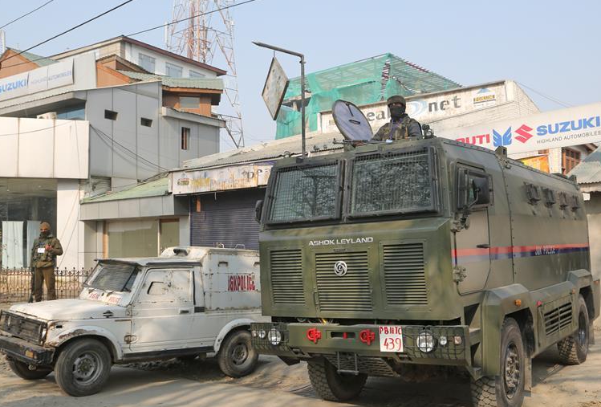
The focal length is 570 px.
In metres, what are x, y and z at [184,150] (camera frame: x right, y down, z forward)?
(-5.68, -2.58, 28.23)

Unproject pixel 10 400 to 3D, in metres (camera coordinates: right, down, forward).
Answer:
(-3.73, 2.53, 7.41)

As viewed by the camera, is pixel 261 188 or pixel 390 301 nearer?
pixel 390 301

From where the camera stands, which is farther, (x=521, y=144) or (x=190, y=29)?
(x=190, y=29)

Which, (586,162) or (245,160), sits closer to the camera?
(586,162)

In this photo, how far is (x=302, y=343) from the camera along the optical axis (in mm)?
6081

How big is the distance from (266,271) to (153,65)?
115 ft

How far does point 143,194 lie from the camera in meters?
19.6

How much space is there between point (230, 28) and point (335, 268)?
42562mm

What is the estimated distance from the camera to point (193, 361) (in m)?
10.2

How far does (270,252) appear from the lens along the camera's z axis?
6525mm

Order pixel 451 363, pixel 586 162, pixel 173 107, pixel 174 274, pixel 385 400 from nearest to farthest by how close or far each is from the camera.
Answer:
1. pixel 451 363
2. pixel 385 400
3. pixel 174 274
4. pixel 586 162
5. pixel 173 107

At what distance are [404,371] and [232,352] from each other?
3860 millimetres

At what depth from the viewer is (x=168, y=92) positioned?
94.9 feet

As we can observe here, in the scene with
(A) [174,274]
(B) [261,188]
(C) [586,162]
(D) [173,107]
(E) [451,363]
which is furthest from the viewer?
(D) [173,107]

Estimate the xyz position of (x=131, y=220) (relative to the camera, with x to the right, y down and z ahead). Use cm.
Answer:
(-617, 62, 2118)

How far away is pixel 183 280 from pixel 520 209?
4.99 meters

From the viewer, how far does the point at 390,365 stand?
5.85 m

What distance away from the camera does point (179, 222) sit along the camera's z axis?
19381mm

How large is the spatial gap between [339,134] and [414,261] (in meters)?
14.6

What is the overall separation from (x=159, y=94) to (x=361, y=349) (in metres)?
23.3

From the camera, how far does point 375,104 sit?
74.3ft

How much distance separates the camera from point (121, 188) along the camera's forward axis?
23632 mm
